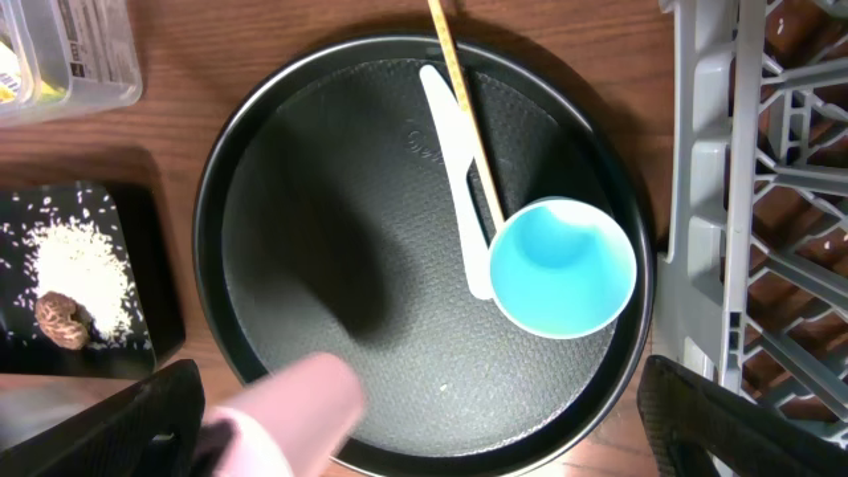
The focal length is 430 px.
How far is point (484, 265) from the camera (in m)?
0.32
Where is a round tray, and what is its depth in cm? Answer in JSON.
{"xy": [327, 259], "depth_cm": 35.7}
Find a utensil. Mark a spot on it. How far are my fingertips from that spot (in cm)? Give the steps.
Where the fingertips would meet: pixel (419, 394), depth ~ 9.5 cm
Utensil: pixel (448, 118), depth ~ 29.9 cm
Forward = object depth - fingertip depth = 29.9 - 9.5 = 20.4 cm
Right of the fingertips ~ 2.0 cm
Down from the fingertips ~ -11.7 cm
Distance = sqrt(forward**2 + right**2 + down**2) = sqrt(20.4**2 + 2.0**2 + (-11.7)**2) = 23.6 cm
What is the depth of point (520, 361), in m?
0.34
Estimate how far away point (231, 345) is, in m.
0.39
